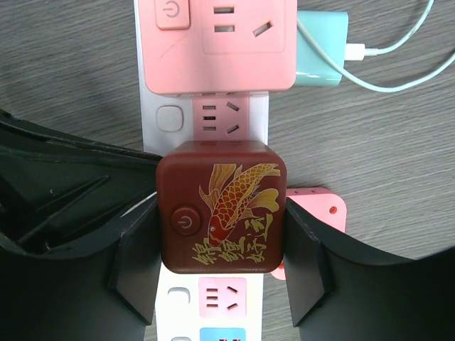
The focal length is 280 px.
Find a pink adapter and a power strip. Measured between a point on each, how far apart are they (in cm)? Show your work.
Pink adapter: pixel (218, 46), depth ≈ 10.4 cm
Power strip: pixel (179, 303), depth ≈ 19.7 cm
Gap across the image ≈ 14.5 cm
Depth gap = 19.7 − 10.4 = 9.3 cm
Straight-line distance = √(gap across the image² + depth gap²) = √(14.5² + 9.3²) = 17.2 cm
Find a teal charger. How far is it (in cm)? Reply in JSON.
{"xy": [328, 26], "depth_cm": 15.7}
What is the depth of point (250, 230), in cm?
12.5
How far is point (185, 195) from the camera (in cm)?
12.2
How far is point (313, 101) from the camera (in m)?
0.194
